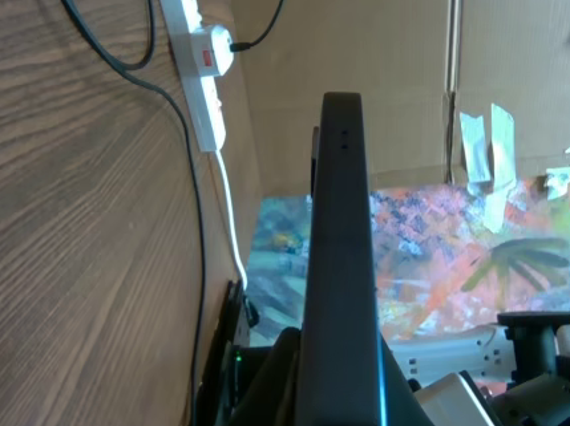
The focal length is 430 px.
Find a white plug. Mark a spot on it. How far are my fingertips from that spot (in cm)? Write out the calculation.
Where the fingertips would meet: pixel (310, 349), depth ≈ 9.5 cm
White plug: pixel (199, 41), depth ≈ 46.5 cm
Ahead = object depth - fingertip depth = 46.5 - 9.5 = 37.0 cm
Right of the fingertips ≈ -12.3 cm
Down from the fingertips ≈ -20.1 cm
Straight-line distance = sqrt(ahead^2 + right^2 + down^2) = sqrt(37.0^2 + (-12.3)^2 + (-20.1)^2) = 43.9 cm
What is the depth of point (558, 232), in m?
1.125
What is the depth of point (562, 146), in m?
1.005
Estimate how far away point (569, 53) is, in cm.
90.4
